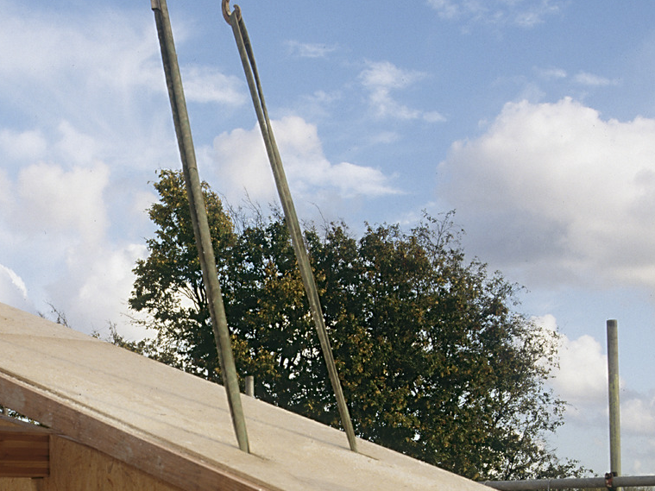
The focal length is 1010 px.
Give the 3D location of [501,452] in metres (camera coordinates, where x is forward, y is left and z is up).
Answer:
(21.63, -3.65, -4.39)

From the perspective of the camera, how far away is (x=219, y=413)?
4250 millimetres

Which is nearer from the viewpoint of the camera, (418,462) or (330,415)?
(418,462)

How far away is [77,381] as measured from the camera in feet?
13.3

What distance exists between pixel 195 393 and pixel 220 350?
4.84ft

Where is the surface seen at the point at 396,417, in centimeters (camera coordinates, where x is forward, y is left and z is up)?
(1990, -134, -337)

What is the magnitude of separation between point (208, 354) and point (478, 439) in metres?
5.92

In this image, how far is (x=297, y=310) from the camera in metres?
20.7

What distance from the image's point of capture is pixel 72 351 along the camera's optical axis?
193 inches

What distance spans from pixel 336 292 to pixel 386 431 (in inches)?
132

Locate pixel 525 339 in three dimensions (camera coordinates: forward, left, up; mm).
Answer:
(23024, -4379, -2117)

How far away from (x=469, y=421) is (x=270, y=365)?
4.28 meters

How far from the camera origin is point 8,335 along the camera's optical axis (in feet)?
15.8

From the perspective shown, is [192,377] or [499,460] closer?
[192,377]

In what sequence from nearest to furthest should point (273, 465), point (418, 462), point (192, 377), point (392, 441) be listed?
point (273, 465) < point (418, 462) < point (192, 377) < point (392, 441)

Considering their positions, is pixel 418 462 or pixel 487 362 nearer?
pixel 418 462

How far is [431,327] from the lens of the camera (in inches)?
842

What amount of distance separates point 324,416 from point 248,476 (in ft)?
59.2

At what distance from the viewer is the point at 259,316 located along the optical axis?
2044 centimetres

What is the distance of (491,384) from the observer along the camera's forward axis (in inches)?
845

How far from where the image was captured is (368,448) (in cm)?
452

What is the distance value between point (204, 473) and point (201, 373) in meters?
18.5

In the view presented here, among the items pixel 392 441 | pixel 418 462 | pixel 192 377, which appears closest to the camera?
pixel 418 462
